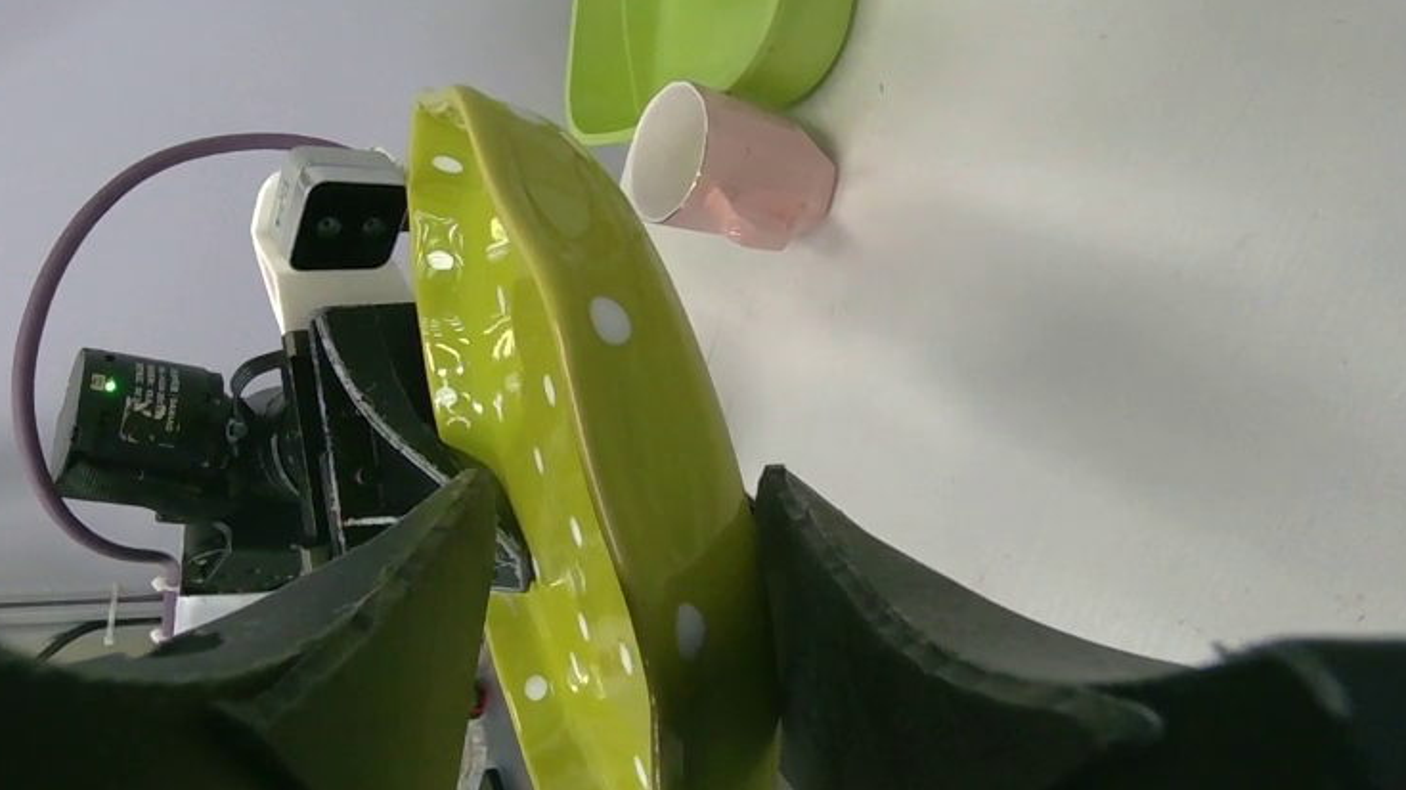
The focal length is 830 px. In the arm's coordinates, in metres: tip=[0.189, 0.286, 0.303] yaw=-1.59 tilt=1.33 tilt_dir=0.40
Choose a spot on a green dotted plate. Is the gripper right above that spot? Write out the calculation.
Green dotted plate: pixel (574, 396)
Where the gripper would land: (1318, 518)
Offset right in the picture ≈ 0.020 m (measured parallel to the ground, though from here the point appears left of the landing spot)
Offset up in the picture ≈ 0.010 m
Picture right, in the arm's axes = (cos(yaw), sin(yaw)) = (cos(-1.59), sin(-1.59)) = (-0.019, -1.000)
Picture up, in the arm's axes = (-sin(yaw), cos(yaw)) = (1.000, -0.019)
Move = offset right × picture right + offset up × picture up = 0.020 × (-0.019, -1.000) + 0.010 × (1.000, -0.019) = (0.010, -0.020) m
Goal = tip + move = (0.189, 0.286) + (0.010, -0.020) = (0.199, 0.266) m
Distance to move = √(0.010² + (-0.020)²) = 0.022 m
Lined up (within 0.02 m)? 0.022 ≥ 0.02, so no
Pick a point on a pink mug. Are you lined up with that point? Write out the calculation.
Pink mug: pixel (725, 175)
Where the gripper would land: (1318, 518)
Offset right in the picture ≈ -0.210 m
Offset up in the picture ≈ 0.195 m
Picture right, in the arm's axes = (cos(yaw), sin(yaw)) = (cos(-1.59), sin(-1.59)) = (-0.019, -1.000)
Picture up, in the arm's axes = (-sin(yaw), cos(yaw)) = (1.000, -0.019)
Move = offset right × picture right + offset up × picture up = -0.210 × (-0.019, -1.000) + 0.195 × (1.000, -0.019) = (0.199, 0.206) m
Goal = tip + move = (0.189, 0.286) + (0.199, 0.206) = (0.388, 0.492) m
Distance to move = √(0.199² + 0.206²) = 0.286 m
Lined up (within 0.02 m)? 0.286 ≥ 0.02, so no
